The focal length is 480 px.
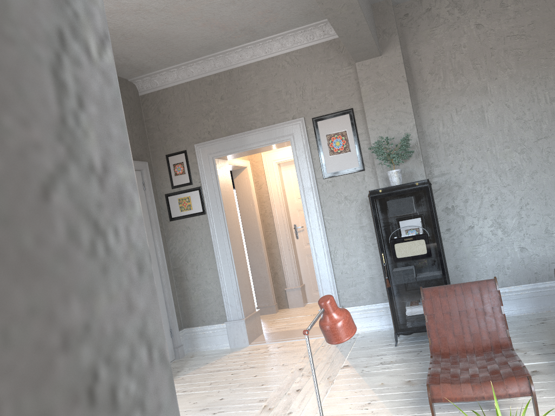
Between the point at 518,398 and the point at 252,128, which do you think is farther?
the point at 252,128

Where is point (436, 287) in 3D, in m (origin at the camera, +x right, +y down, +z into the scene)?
(0.94, 0.55, 3.29)

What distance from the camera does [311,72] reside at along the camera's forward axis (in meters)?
5.20

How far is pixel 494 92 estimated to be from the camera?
4.71 metres

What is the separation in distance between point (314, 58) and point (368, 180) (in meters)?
1.45

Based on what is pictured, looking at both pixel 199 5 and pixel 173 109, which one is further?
pixel 173 109

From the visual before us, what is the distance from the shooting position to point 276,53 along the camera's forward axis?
530 cm

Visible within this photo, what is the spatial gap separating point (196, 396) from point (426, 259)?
2349mm

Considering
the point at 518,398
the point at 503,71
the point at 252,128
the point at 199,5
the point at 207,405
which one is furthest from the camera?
the point at 252,128

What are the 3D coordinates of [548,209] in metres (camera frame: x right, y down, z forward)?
(2.41, 0.02, 4.61)

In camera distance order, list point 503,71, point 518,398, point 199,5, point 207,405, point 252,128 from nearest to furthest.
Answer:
point 518,398 → point 207,405 → point 199,5 → point 503,71 → point 252,128

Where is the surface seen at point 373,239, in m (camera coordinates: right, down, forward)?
(0.80, 0.34, 5.09)

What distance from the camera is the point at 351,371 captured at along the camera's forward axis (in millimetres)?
4005

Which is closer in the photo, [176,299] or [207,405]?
[207,405]

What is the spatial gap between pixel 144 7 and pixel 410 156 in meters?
2.69

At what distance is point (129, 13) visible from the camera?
4.04m

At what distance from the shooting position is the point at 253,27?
484cm

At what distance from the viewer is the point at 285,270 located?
7.27 meters

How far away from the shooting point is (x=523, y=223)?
4.68 meters

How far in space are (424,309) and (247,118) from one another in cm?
310

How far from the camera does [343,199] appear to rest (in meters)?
5.16

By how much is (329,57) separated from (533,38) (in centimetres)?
200

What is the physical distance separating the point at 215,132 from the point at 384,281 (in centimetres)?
253
